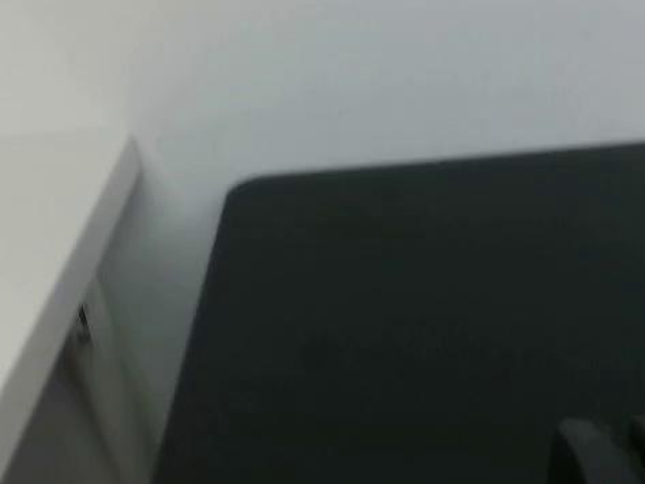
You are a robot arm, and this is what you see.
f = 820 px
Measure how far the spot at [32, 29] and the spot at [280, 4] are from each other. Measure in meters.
0.163
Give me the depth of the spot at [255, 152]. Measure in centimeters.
59.0
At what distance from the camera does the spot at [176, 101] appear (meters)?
0.571
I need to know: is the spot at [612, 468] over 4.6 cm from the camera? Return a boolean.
true
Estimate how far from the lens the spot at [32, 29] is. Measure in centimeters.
54.1
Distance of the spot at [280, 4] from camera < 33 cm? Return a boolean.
false
